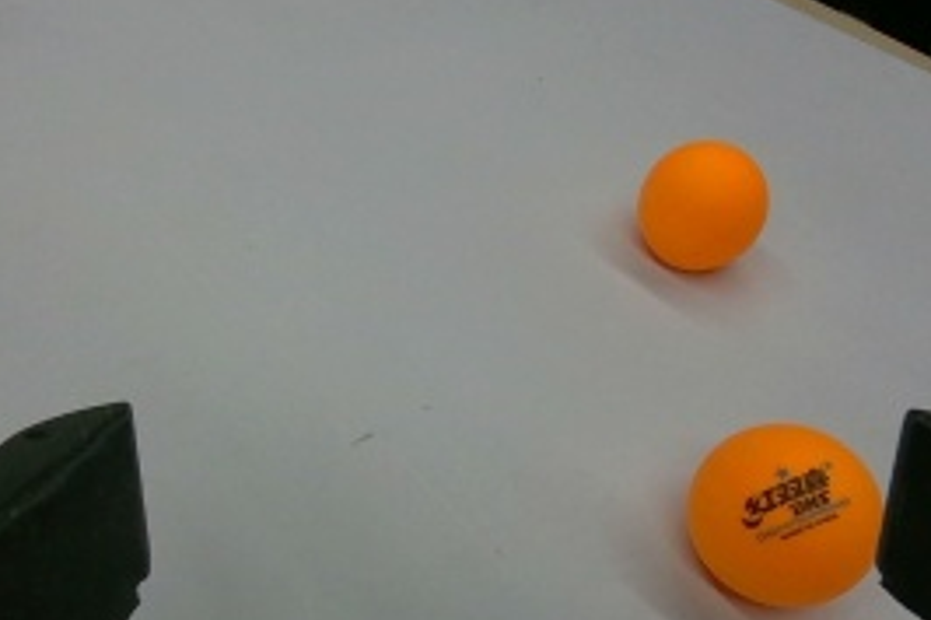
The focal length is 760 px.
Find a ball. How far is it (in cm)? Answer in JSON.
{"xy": [785, 495], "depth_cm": 15.1}
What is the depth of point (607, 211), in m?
0.265
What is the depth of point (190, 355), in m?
0.194
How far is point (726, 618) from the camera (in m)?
0.171
